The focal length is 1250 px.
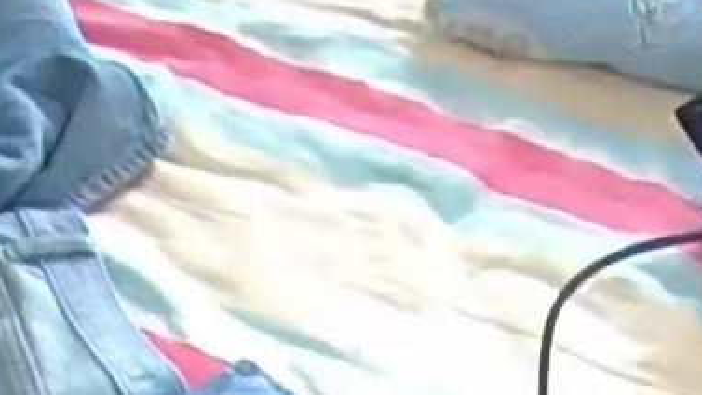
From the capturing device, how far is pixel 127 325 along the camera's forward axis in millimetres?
728

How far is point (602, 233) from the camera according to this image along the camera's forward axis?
33.04 inches

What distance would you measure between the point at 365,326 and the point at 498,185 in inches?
6.55

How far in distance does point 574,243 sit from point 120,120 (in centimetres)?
31.5

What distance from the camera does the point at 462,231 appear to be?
0.835 meters

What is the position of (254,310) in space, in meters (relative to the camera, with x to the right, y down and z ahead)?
(-0.060, 0.069, 0.768)

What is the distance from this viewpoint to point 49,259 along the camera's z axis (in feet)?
2.433

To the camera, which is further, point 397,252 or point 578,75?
point 578,75

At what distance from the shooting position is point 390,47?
1.006m

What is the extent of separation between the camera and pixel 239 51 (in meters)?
0.980

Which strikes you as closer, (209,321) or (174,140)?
(209,321)

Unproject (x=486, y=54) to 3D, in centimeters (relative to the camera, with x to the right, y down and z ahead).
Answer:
(10.7, -11.3, 99.3)

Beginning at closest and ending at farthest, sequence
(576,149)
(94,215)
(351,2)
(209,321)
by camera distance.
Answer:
(209,321) < (94,215) < (576,149) < (351,2)

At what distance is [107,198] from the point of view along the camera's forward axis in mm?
840

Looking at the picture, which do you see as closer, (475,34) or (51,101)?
(51,101)

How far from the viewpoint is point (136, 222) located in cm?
83.3

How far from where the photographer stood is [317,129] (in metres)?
0.911

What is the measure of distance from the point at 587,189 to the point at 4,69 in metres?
0.414

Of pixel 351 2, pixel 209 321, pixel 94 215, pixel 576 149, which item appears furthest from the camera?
pixel 351 2

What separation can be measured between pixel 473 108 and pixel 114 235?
0.977 ft

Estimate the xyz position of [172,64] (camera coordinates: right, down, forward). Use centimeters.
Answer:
(-13.9, -10.4, 96.2)

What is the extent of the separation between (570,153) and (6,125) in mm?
401

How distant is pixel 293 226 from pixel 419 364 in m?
0.134
